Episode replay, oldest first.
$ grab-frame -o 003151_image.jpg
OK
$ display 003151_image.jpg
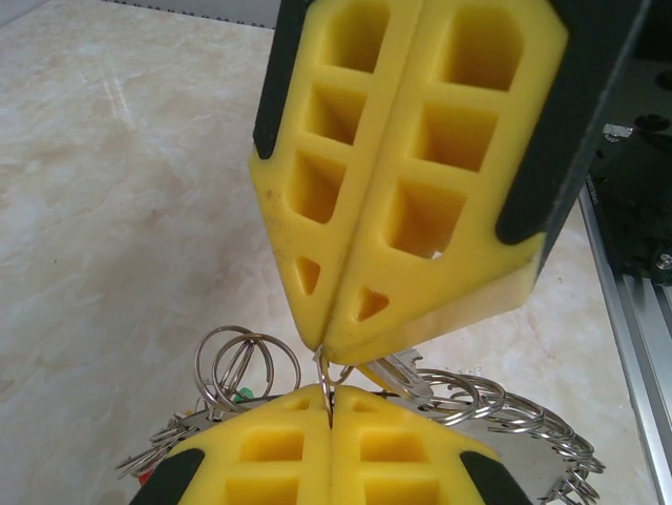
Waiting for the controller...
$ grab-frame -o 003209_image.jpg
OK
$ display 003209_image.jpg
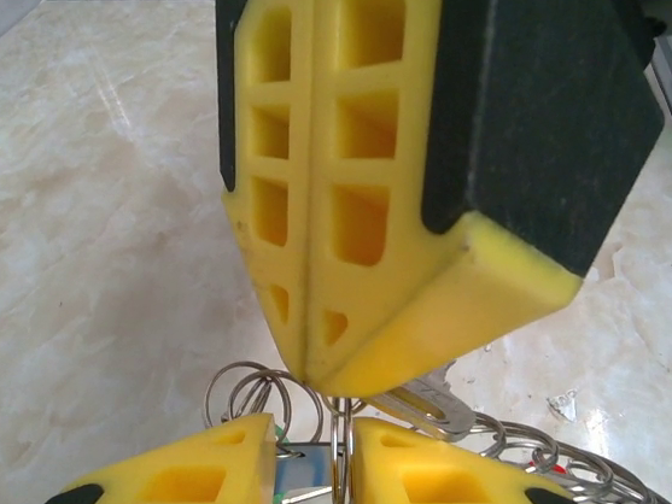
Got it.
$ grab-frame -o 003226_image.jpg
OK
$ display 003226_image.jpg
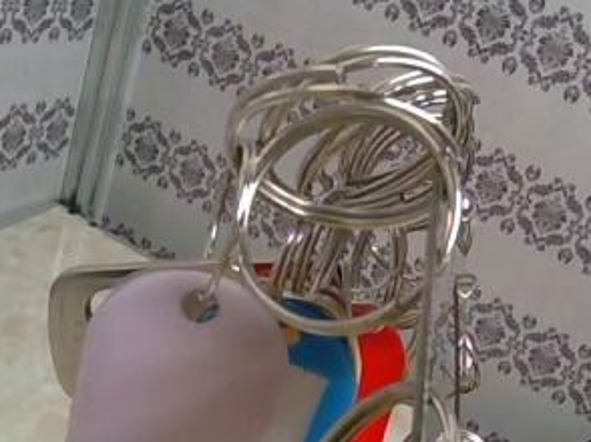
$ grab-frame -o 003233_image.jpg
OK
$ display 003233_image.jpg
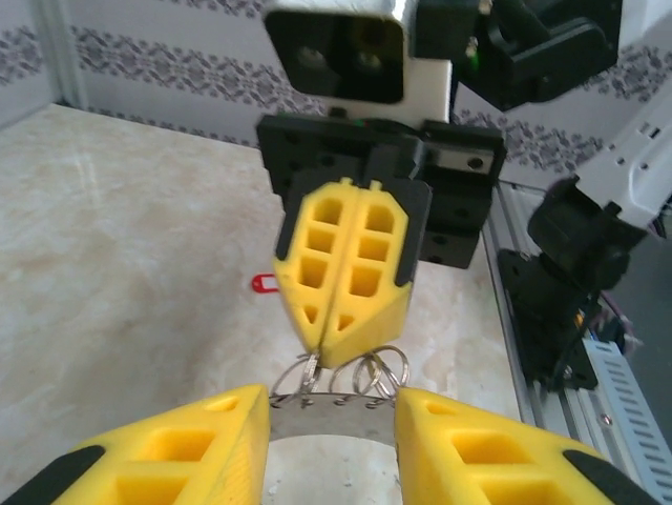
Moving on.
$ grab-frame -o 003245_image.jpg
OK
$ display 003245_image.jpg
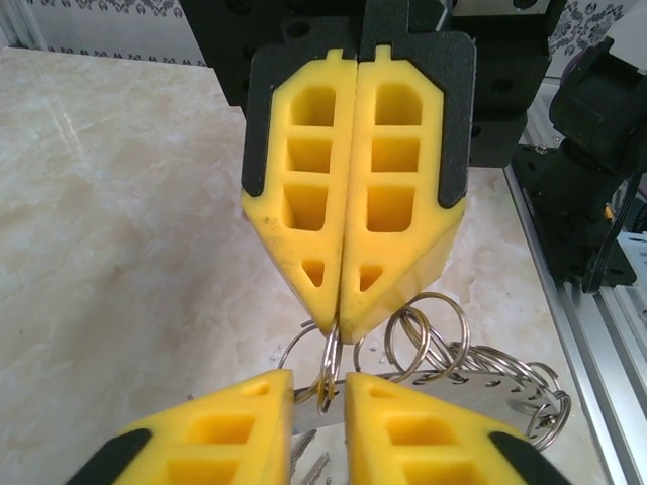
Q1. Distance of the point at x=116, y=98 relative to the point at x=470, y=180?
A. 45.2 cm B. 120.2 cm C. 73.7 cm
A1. A

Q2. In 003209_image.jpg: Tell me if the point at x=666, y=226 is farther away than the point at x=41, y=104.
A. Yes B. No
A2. B

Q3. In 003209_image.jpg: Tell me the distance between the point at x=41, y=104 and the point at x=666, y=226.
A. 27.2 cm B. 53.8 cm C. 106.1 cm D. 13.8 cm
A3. B

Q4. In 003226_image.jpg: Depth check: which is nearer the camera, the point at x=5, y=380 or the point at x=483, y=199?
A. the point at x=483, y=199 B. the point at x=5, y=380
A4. B

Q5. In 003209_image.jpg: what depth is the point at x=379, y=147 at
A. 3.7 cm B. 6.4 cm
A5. B

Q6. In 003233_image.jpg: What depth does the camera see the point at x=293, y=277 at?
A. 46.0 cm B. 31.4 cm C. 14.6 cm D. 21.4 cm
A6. C

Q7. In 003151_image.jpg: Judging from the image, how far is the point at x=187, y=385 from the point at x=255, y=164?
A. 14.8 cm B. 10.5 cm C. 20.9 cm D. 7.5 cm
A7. C

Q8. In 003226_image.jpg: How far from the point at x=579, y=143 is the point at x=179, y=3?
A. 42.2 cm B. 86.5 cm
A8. A

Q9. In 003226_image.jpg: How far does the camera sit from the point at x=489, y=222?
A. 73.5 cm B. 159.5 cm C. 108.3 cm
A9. A

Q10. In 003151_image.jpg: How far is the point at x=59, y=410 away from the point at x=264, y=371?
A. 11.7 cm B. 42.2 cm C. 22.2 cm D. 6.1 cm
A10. A

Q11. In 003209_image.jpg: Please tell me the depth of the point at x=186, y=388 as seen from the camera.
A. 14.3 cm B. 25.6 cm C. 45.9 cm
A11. B

